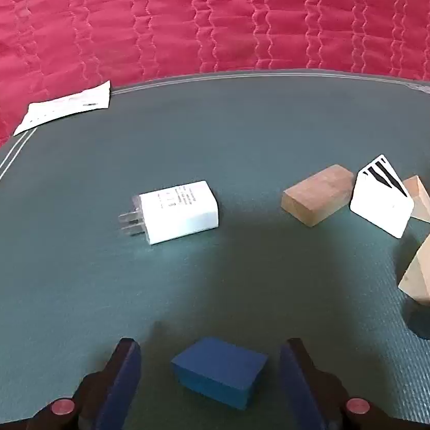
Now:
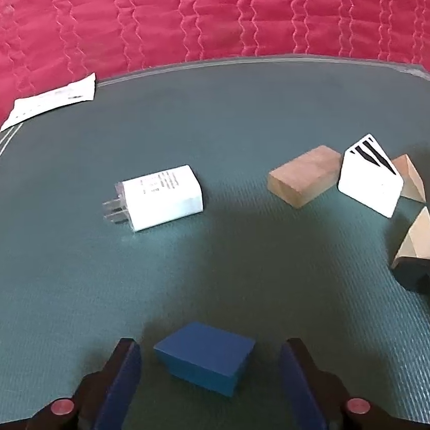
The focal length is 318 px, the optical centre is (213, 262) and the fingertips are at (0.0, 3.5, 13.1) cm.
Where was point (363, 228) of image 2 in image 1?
[373, 247]
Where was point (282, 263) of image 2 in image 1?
[294, 280]
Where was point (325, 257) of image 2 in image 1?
[336, 276]
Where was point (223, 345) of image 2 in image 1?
[236, 360]
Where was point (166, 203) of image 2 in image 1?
[182, 218]
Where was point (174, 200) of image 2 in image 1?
[190, 215]
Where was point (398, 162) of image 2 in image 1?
[409, 184]
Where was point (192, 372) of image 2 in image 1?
[205, 385]
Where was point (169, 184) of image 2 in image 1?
[186, 200]
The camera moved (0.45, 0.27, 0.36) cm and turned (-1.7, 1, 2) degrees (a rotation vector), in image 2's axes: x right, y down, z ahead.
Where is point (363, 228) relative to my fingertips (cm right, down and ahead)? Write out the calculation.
Match in image 1: (373, 247)
Lens distortion: too large to triangulate
Depth: about 17.5 cm
Right of the camera: about 9.0 cm
Down from the camera: about -2.0 cm
From the fingertips = (right, down, depth) - fingertips = (9.0, -2.0, 17.5) - (0.0, 3.5, 13.1) = (9.0, -5.5, 4.4) cm
Between the fingers? no
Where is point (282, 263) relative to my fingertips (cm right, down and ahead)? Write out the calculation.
Match in image 1: (294, 280)
Lens distortion: small
Corrected for the turn = (294, 280) rotated by (1.7, -1, -2) degrees = (288, 268)
Disparity in x = 288 - 282 = 6 px, too small to triangulate
Depth: about 16.3 cm
Right of the camera = (x - centre x) * depth / focal length = (282 - 213) * 16.3 / 318 = 3.5 cm
Down from the camera = (y - centre y) * depth / focal length = (263 - 262) * 16.3 / 318 = 0.1 cm
From the fingertips = (right, down, depth) - fingertips = (3.5, 0.1, 16.3) - (0.0, 3.5, 13.1) = (3.5, -3.4, 3.2) cm
Between the fingers? no
